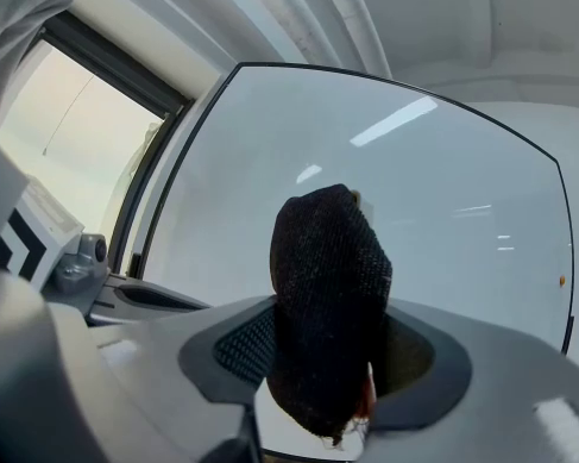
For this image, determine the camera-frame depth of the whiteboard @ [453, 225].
25.6 cm.
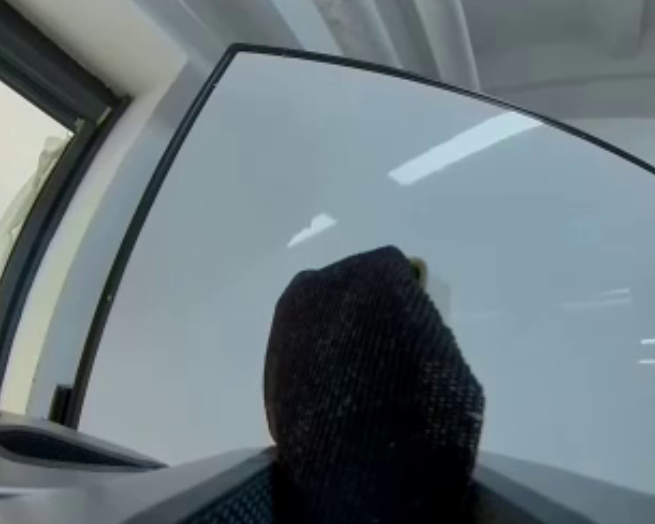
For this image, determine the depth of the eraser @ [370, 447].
7.7 cm.
